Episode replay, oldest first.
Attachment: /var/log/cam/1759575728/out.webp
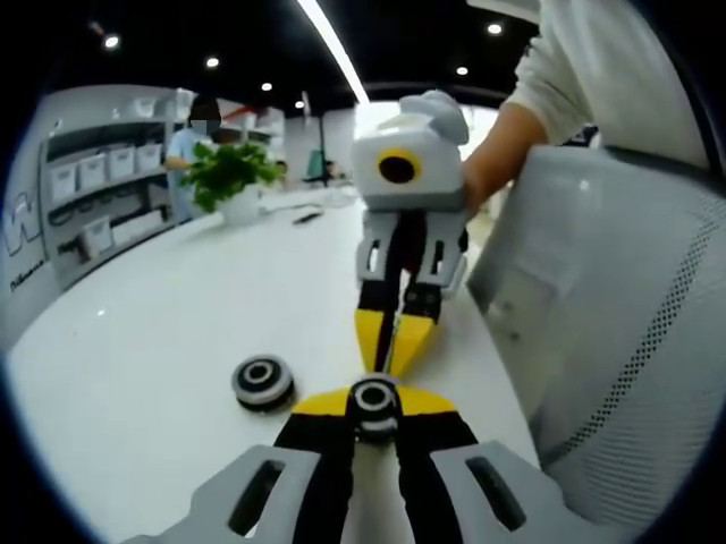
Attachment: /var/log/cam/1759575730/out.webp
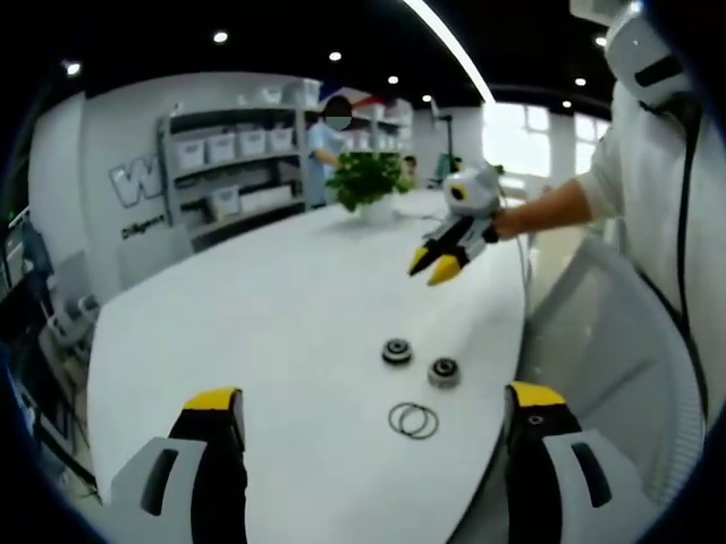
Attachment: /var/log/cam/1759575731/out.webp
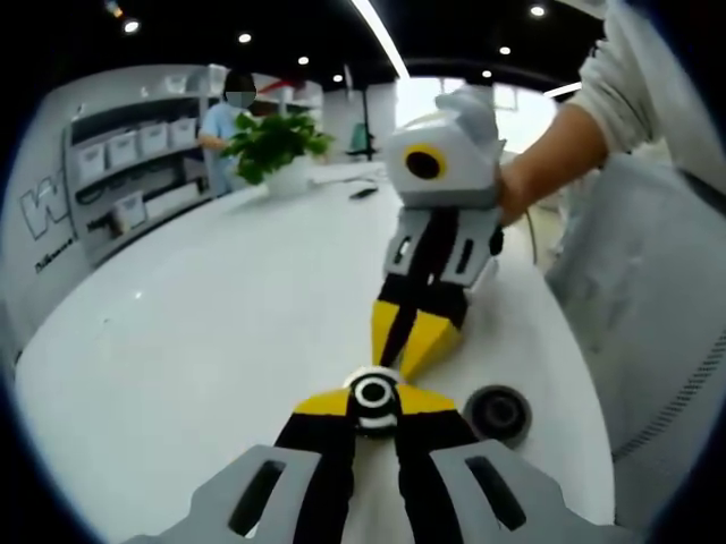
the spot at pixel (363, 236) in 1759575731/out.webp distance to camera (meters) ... 0.4
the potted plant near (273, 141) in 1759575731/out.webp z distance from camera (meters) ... 0.6
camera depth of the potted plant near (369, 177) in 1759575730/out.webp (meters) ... 0.8
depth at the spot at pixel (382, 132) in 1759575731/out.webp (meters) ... 4.4
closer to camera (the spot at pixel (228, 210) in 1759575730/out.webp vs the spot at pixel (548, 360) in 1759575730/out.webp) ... spot at pixel (548, 360) in 1759575730/out.webp
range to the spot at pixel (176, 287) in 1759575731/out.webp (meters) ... 0.3
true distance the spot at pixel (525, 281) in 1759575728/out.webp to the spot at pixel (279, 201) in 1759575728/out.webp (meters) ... 1.2
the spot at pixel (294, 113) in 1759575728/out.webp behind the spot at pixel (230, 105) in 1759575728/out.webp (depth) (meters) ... 1.6
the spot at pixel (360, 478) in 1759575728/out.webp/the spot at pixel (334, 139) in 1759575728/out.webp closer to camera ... spot at pixel (360, 478) in 1759575728/out.webp
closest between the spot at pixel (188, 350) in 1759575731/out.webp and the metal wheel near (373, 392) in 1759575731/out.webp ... metal wheel near (373, 392) in 1759575731/out.webp
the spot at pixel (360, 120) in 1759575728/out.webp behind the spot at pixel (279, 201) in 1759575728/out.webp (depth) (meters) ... 3.2
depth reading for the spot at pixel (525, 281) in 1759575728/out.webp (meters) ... 0.2
